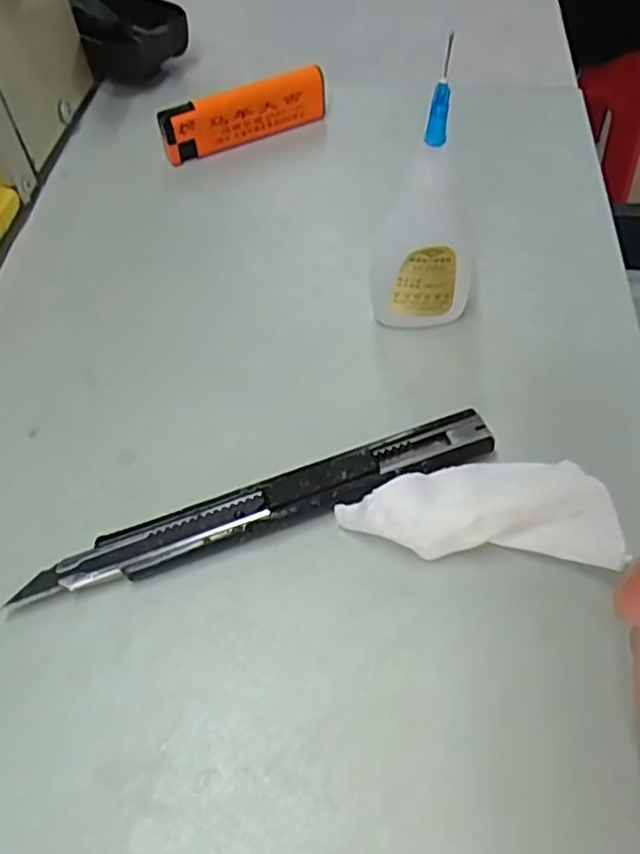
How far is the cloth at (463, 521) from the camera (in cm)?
19.4
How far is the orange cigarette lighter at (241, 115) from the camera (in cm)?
31.1
